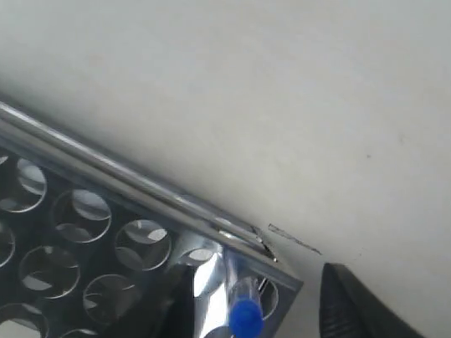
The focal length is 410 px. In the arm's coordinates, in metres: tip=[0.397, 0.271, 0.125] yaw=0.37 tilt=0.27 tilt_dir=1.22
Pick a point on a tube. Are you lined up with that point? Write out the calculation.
Tube: at (243, 311)
Spot straight below the gripper: (233, 234)
Gap right in the picture: about -0.001 m
Gap up in the picture: about -0.018 m
Picture right, in the arm's axes = (cos(yaw), sin(yaw)) = (cos(0.37), sin(0.37)) = (0.932, 0.362)
Picture up, in the arm's axes = (-sin(yaw), cos(yaw)) = (-0.362, 0.932)
Move = gap right * picture right + gap up * picture up = -0.001 * (0.932, 0.362) + (-0.018) * (-0.362, 0.932) = (0.006, -0.017) m
Target = tip + move = (0.397, 0.271) + (0.006, -0.017) = (0.403, 0.254) m
Length of the move = sqrt(0.006^2 + (-0.017)^2) = 0.018 m
Lined up (within 0.02 m)? 0.018 < 0.02, so yes
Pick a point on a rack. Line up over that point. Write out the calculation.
Rack: at (96, 243)
Spot straight below the gripper: (233, 234)
Gap right in the picture: about -0.055 m
Gap up in the picture: about 0.000 m
Picture right, in the arm's axes = (cos(yaw), sin(yaw)) = (cos(0.37), sin(0.37)) = (0.932, 0.362)
Picture up, in the arm's axes = (-sin(yaw), cos(yaw)) = (-0.362, 0.932)
Move = gap right * picture right + gap up * picture up = -0.055 * (0.932, 0.362) + 0.000 * (-0.362, 0.932) = (-0.051, -0.020) m
Target = tip + move = (0.397, 0.271) + (-0.051, -0.020) = (0.346, 0.251) m
Length of the move = sqrt((-0.051)^2 + (-0.020)^2) = 0.055 m
Lined up already (within 0.02 m)? 0.055 >= 0.02, so no
